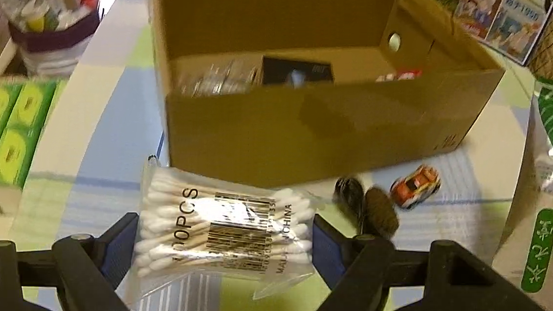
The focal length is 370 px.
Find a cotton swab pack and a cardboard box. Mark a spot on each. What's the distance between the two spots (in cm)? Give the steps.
Cotton swab pack: pixel (197, 223), depth ~ 13.5 cm
Cardboard box: pixel (344, 17), depth ~ 45.6 cm
Difference across the image ~ 25.4 cm
Depth difference = 45.6 - 13.5 = 32.1 cm
Distance = sqrt(difference across the image**2 + depth difference**2) = sqrt(25.4**2 + 32.1**2) = 40.9 cm
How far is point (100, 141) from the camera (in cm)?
35.9
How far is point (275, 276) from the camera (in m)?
0.13
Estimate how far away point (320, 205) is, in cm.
32.5
